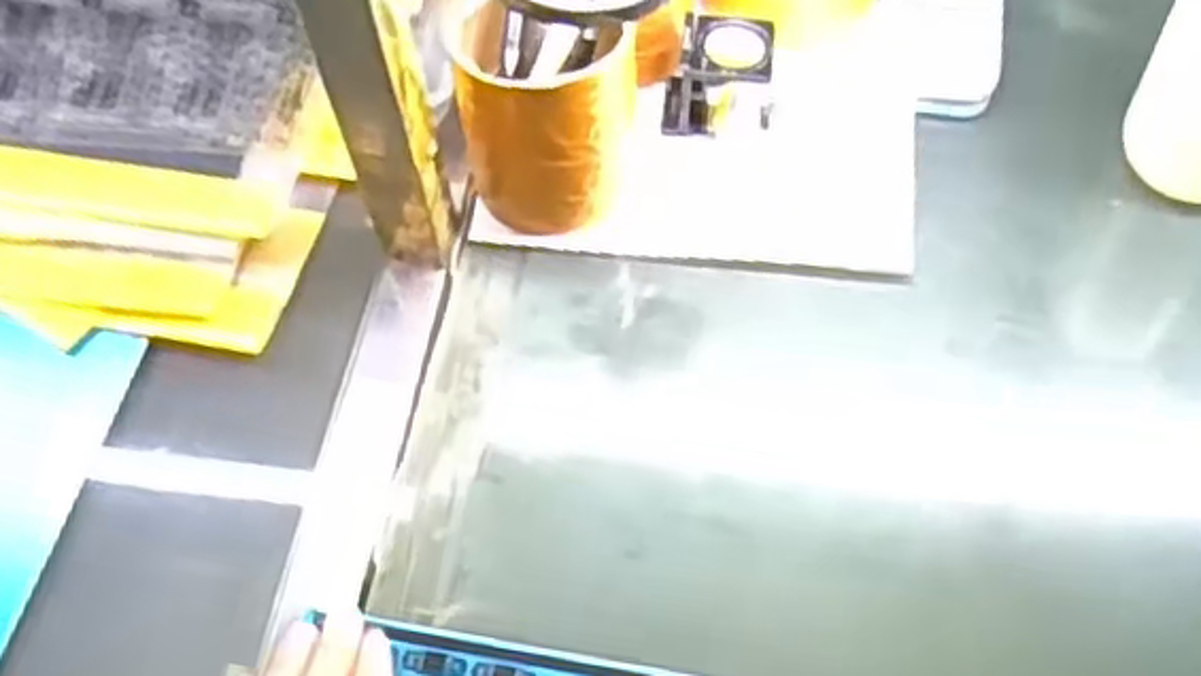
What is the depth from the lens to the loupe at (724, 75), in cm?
60.5
